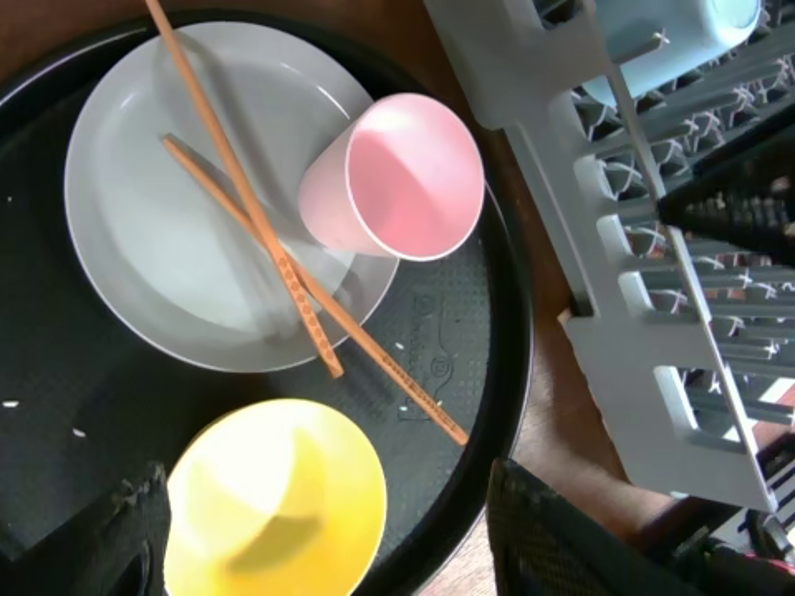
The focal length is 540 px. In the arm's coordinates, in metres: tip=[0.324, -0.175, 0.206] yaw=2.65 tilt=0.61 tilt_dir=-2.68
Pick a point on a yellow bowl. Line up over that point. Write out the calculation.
Yellow bowl: pixel (277, 482)
Where the gripper would land: (183, 369)
Error right in the image ≈ 0.054 m
Error up in the image ≈ -0.067 m
Image right, in the arm's axes = (cos(yaw), sin(yaw)) = (cos(2.65), sin(2.65)) = (-0.882, 0.472)
Image up, in the arm's axes = (-sin(yaw), cos(yaw)) = (-0.472, -0.882)
Move = error right · image right + error up · image up = 0.054 · (-0.882, 0.472) + (-0.067) · (-0.472, -0.882) = (-0.016, 0.085) m
New position = tip + move = (0.324, -0.175) + (-0.016, 0.085) = (0.308, -0.090) m
Length of the move = √((-0.016)² + 0.085²) = 0.086 m
Lined up to begin with (within 0.02 m)? 0.086 ≥ 0.02, so no
